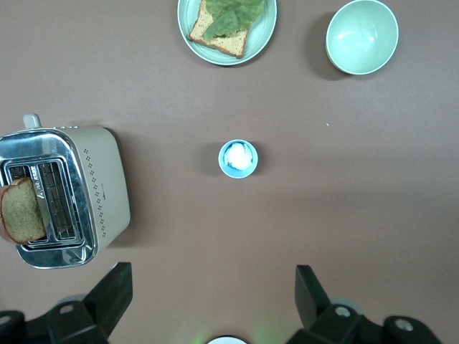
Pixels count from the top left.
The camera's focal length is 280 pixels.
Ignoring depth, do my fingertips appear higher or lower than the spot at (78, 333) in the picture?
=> higher
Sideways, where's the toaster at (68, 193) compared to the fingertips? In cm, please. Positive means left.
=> 27.2
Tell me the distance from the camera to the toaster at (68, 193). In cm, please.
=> 47.6
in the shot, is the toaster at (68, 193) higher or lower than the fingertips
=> higher
